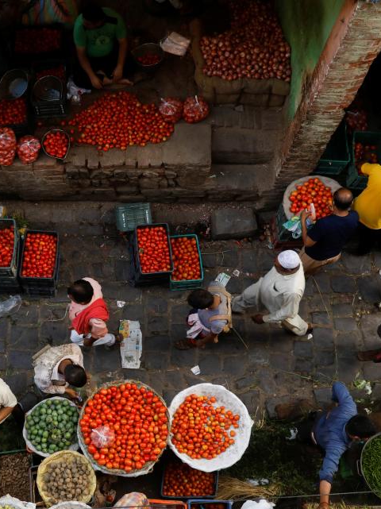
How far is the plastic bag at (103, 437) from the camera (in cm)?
551.6
